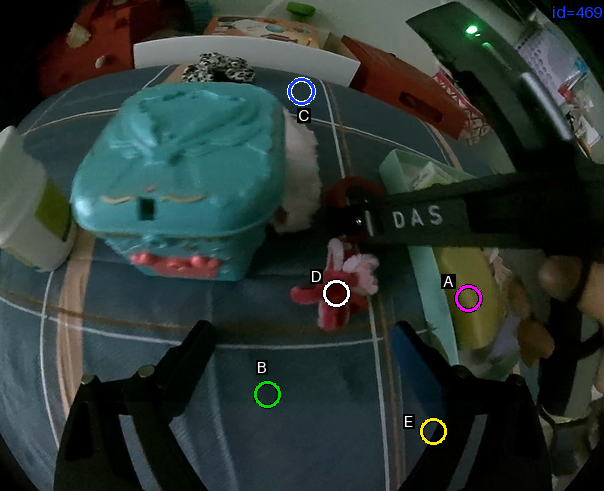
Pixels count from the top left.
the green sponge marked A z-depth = 14.4 cm
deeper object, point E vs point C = point C
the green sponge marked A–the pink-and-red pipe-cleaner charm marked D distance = 11.2 cm
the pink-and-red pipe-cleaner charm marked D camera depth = 12.5 cm
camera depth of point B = 11.3 cm
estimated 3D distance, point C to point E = 38.7 cm
